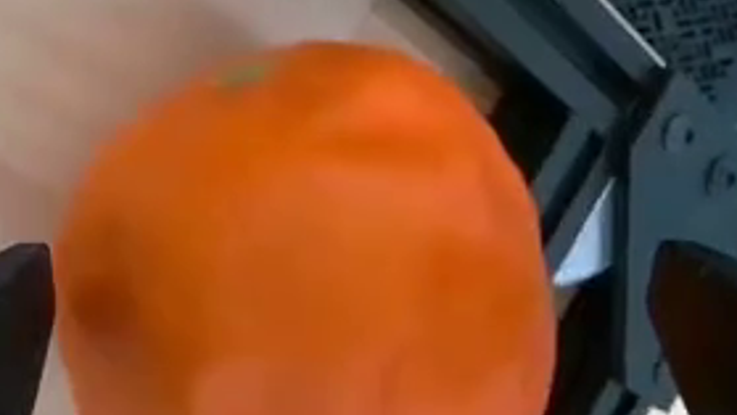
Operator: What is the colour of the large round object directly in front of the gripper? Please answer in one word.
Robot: Orange
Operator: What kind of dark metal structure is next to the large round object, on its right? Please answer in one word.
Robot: Frame
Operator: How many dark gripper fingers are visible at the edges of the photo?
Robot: Two dark gripper fingers are visible.
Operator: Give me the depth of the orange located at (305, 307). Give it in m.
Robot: about 0.107m
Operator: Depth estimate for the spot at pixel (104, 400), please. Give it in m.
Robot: about 0.118m
